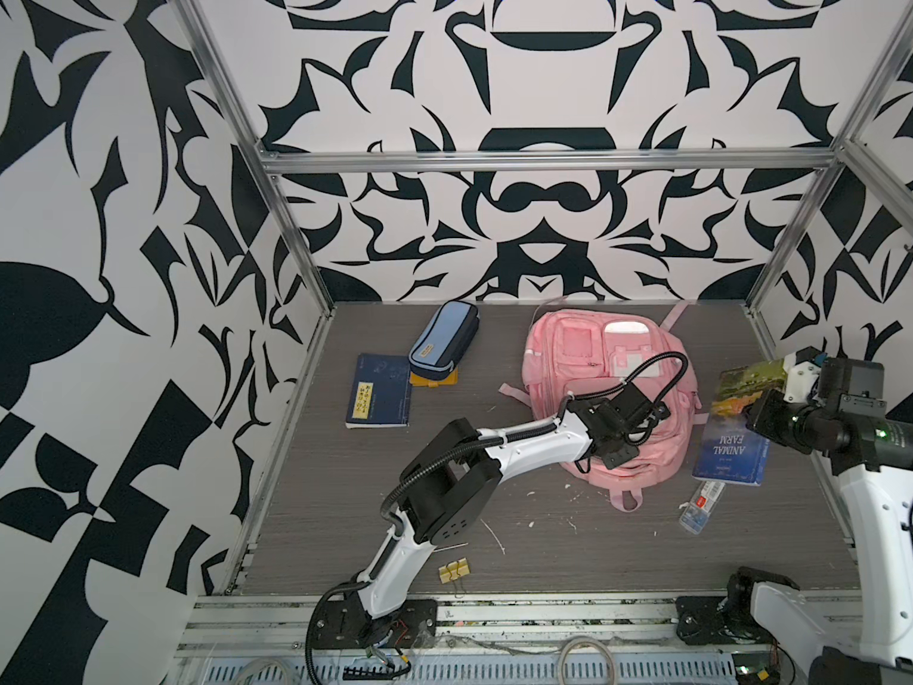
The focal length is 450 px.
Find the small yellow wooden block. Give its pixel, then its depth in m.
(449, 572), 0.788 m
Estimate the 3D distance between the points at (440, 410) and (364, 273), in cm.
44.7
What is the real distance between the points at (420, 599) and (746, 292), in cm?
111.9
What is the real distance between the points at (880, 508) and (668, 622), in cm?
45.6
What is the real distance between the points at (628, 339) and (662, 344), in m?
0.084
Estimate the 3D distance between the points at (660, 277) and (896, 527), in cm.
88.8
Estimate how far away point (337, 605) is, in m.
0.767
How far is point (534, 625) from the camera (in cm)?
76.5
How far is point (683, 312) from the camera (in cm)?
122.9
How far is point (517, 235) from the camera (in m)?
1.134
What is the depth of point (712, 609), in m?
0.762
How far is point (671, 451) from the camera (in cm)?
88.9
